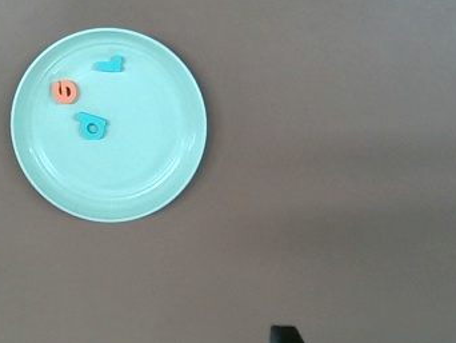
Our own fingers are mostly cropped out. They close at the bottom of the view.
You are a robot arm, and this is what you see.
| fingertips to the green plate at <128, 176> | 15.4 inches |
